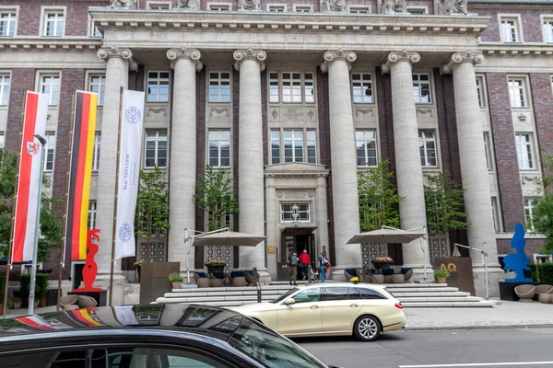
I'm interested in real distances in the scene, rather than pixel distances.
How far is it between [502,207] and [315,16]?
17502 millimetres

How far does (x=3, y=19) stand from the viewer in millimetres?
30031

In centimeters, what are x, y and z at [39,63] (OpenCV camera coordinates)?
(-1557, -795, 2892)

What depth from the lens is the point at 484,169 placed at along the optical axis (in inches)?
1081

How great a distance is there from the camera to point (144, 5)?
30.3 m

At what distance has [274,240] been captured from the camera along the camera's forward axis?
27.3m

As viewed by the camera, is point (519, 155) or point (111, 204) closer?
point (111, 204)

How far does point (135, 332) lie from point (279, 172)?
25.7 metres

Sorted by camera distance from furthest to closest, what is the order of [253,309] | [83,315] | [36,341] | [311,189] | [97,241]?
[311,189] → [97,241] → [253,309] → [83,315] → [36,341]

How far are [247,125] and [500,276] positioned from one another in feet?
57.0

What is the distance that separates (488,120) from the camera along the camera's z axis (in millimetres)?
30578

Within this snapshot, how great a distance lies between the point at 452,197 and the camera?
91.1 feet

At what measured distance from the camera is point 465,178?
1093 inches

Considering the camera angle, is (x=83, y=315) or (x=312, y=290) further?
(x=312, y=290)

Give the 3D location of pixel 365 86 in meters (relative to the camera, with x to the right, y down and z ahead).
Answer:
(6.18, -6.82, 30.66)

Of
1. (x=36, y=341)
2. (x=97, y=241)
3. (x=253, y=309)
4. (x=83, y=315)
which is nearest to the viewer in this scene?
(x=36, y=341)

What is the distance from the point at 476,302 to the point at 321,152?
13.3 meters

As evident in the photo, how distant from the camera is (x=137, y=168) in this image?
18.8 meters

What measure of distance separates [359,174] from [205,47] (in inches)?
495

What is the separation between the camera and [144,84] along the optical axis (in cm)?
2930

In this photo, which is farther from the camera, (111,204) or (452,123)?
(452,123)

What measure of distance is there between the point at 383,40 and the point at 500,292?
16.8 meters

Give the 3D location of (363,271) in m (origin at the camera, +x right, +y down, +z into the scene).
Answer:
(4.57, 4.62, 23.14)
